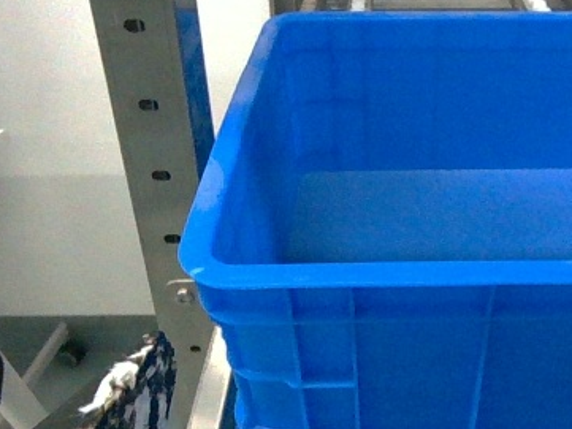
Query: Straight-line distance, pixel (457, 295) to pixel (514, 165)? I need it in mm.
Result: 351 millimeters.
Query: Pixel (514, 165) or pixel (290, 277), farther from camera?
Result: Pixel (514, 165).
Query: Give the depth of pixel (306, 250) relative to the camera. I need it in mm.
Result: 532 millimeters.
